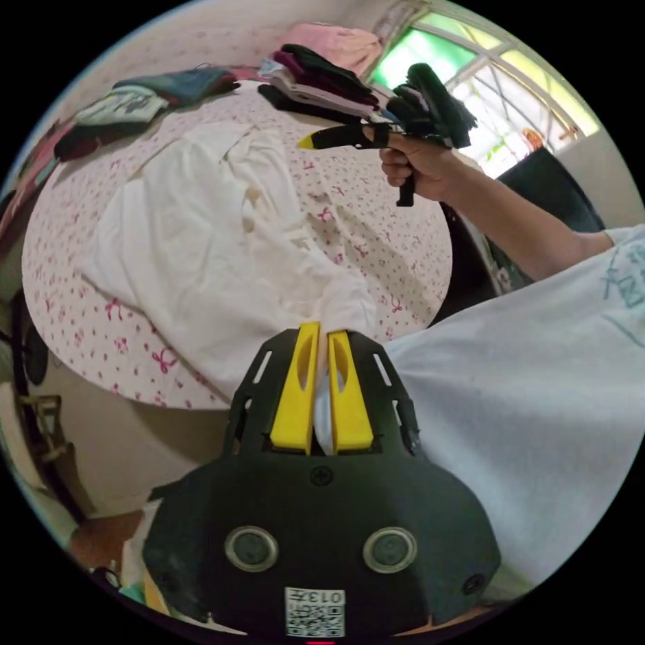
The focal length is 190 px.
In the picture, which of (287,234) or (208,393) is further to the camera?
(287,234)

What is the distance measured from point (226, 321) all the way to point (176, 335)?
0.157ft

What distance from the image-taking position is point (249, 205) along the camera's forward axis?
20.2 cm

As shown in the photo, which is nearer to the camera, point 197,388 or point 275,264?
point 197,388

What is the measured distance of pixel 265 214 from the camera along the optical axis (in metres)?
0.207

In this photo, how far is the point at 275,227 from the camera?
207 millimetres

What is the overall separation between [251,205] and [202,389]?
0.212 meters

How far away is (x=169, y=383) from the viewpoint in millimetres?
129

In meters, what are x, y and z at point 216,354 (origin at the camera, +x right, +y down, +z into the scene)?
(-0.092, 0.027, 0.152)

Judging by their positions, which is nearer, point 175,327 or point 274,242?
point 175,327

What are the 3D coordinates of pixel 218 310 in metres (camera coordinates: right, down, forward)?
(-0.094, -0.011, 0.158)

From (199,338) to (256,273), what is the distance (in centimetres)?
8.6

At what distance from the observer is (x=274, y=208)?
0.216 meters

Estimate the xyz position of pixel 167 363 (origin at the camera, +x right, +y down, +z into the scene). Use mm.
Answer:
(-134, 35, 132)

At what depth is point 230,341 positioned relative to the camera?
0.525ft

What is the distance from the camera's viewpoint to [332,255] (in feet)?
0.823

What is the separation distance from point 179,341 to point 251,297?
7.8 cm

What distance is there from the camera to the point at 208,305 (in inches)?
6.19

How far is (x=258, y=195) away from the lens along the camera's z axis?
21.2 centimetres

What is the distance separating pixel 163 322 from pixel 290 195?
0.745 ft
